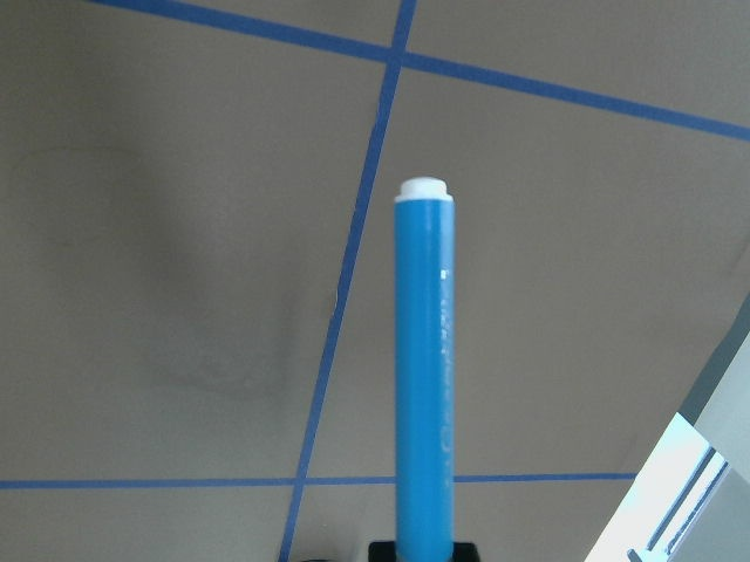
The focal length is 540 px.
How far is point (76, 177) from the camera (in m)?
0.346
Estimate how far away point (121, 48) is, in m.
0.315
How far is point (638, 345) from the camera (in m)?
0.527
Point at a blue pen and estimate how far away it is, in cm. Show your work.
Location: (423, 204)
Endpoints: (396, 369), (452, 369)
Span in pixels = 452 - 396 = 56 px
Real span ~ 1.5 cm
Distance = focal length * real span / span in pixels = 540 * 1.5 / 56 = 14.5 cm
